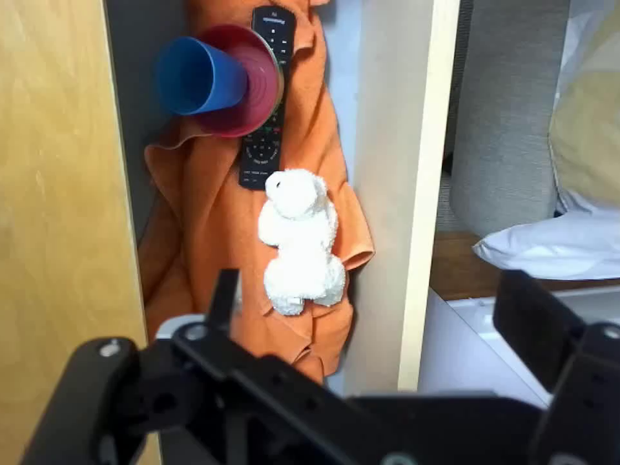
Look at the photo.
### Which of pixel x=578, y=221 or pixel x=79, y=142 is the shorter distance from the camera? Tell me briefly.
Pixel x=79, y=142, by the look of it.

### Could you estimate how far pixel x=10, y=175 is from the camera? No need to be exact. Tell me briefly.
It's about 14 inches away.

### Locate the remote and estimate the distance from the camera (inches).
x=261, y=162, 23 inches

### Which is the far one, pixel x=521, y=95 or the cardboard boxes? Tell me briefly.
I can't spot any cardboard boxes.

